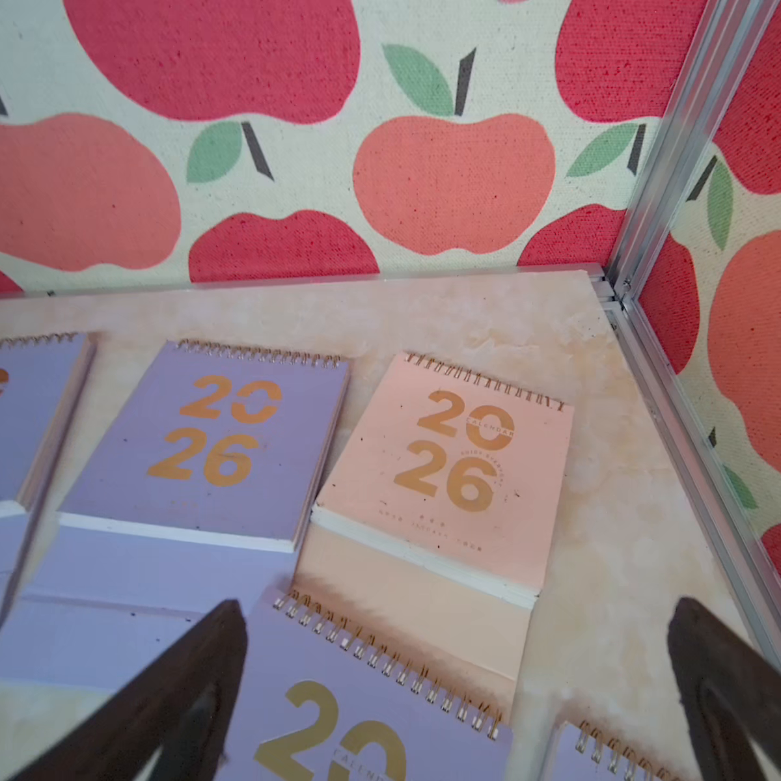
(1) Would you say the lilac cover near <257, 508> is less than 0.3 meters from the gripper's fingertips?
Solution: Yes
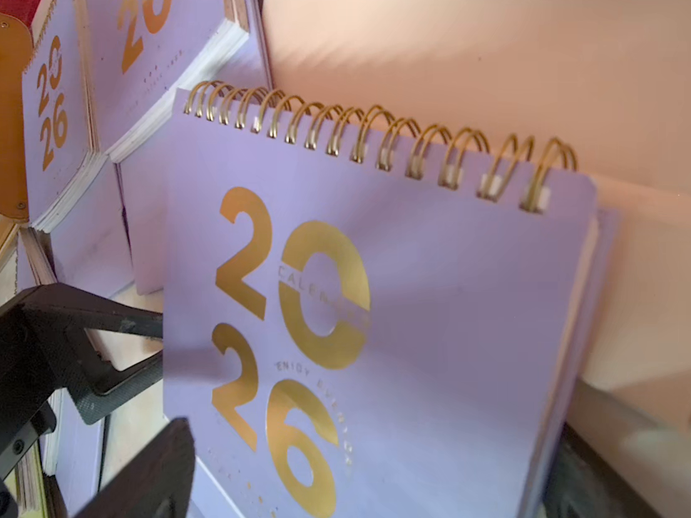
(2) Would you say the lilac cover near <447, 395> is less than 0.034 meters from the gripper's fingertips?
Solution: Yes
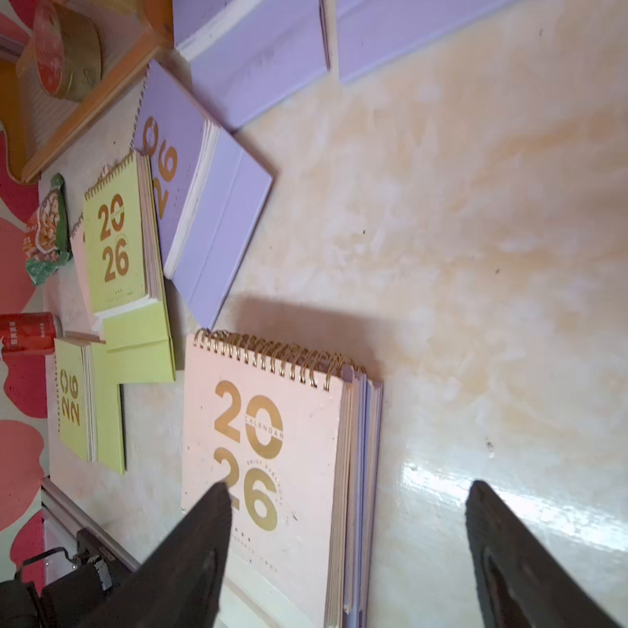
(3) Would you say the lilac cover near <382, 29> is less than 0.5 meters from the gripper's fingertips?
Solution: Yes
